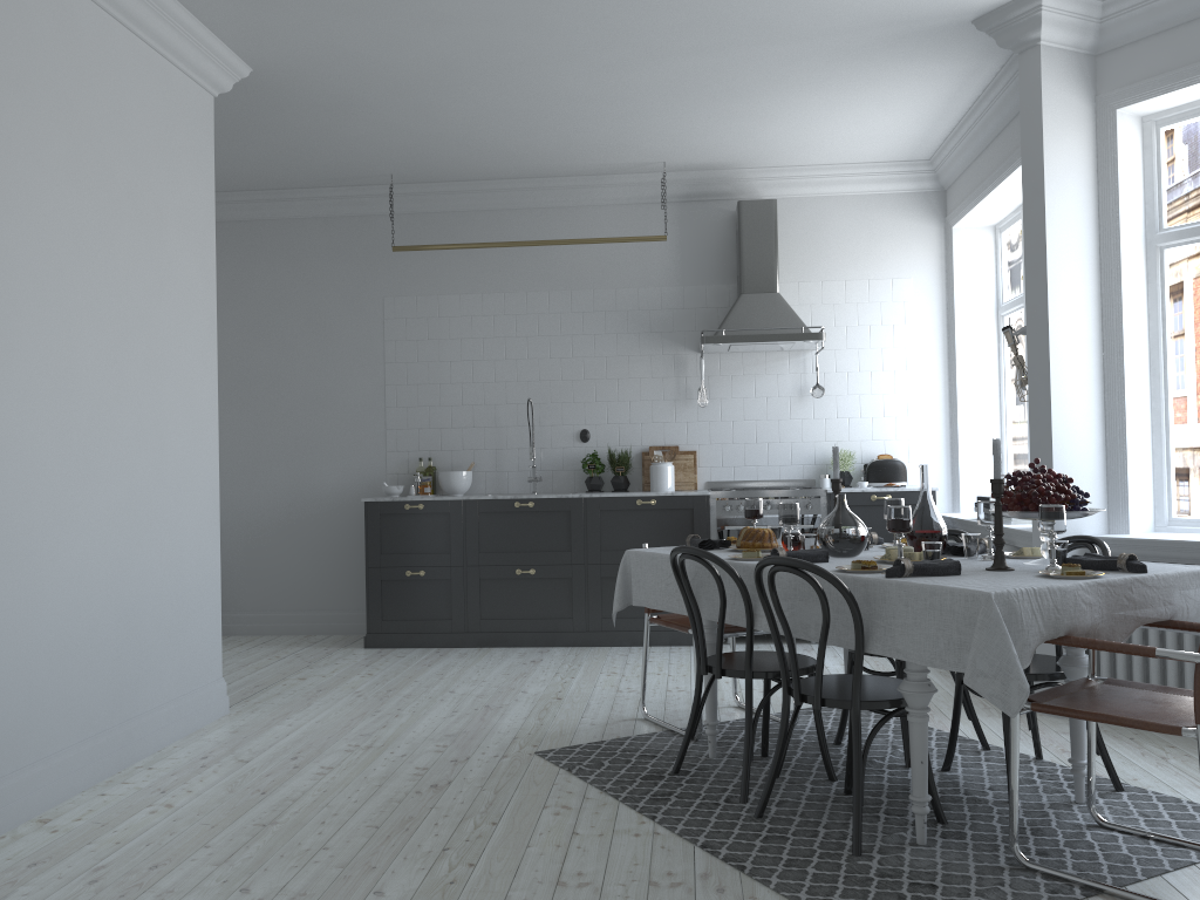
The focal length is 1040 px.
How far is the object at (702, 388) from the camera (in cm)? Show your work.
Opposite edges: (702, 355), (702, 407)
Actual span ~ 37.5 cm
Span in the image = 407 - 355 = 52 px
Depth = focal length * actual span / span in the image = 1040 * 37.5 / 52 = 750.0 cm
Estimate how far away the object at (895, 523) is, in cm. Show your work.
Opposite edges: (898, 498), (897, 548)
Actual span ~ 20.5 cm
Span in the image = sqrt((898 - 897)**2 + (548 - 498)**2) = 50 px
Depth = focal length * actual span / span in the image = 1040 * 20.5 / 50 = 426.4 cm
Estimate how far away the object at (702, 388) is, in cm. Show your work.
Opposite edges: (703, 356), (702, 407)
Actual span ~ 36.7 cm
Span in the image = sqrt((703 - 702)**2 + (407 - 356)**2) = 51 px
Depth = focal length * actual span / span in the image = 1040 * 36.7 / 51 = 748.4 cm
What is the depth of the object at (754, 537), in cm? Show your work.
Opposite edges: (735, 542), (777, 542)
Actual span ~ 17.5 cm
Span in the image = 777 - 735 = 42 px
Depth = focal length * actual span / span in the image = 1040 * 17.5 / 42 = 433.3 cm
